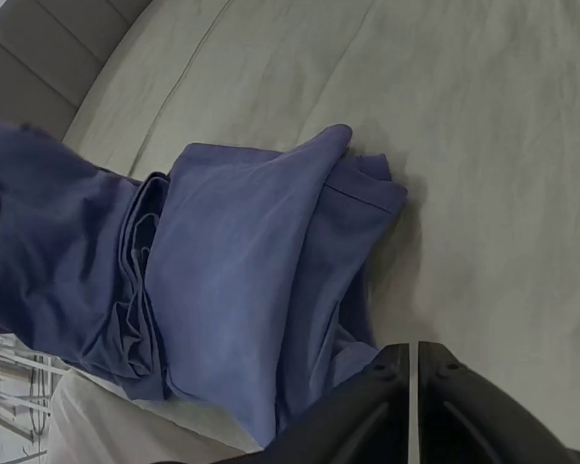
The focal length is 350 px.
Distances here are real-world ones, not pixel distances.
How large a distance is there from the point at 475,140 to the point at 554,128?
48 mm

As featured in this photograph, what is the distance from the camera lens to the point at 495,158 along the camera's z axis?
0.538ft

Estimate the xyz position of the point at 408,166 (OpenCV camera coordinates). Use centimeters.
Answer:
(6.8, -3.9, 19.5)

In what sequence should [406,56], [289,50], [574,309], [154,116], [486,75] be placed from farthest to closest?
[154,116], [289,50], [406,56], [486,75], [574,309]

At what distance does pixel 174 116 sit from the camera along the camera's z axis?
0.39 meters

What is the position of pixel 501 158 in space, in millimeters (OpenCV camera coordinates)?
(112, -40, 162)

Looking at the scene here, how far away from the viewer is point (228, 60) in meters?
0.37

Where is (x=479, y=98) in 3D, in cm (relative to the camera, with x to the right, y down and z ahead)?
(11.2, -8.2, 18.1)

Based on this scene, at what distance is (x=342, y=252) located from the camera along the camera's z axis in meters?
0.18

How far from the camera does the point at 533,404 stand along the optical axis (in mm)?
118

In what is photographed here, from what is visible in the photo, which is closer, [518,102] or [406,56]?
[518,102]

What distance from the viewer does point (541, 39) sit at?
6.55 inches

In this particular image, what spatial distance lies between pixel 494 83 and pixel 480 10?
0.08 metres

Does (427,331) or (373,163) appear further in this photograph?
(373,163)

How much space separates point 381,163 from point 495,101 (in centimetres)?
8.1

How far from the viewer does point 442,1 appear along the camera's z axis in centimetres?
22.8

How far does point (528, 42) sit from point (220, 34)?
1.247 ft

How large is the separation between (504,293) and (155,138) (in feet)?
1.28

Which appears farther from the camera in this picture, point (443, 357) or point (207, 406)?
point (207, 406)

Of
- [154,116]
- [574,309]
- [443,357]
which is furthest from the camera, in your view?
[154,116]

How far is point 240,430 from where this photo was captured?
0.21 meters

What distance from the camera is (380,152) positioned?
0.21 metres

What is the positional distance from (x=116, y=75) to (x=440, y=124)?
27.68 inches
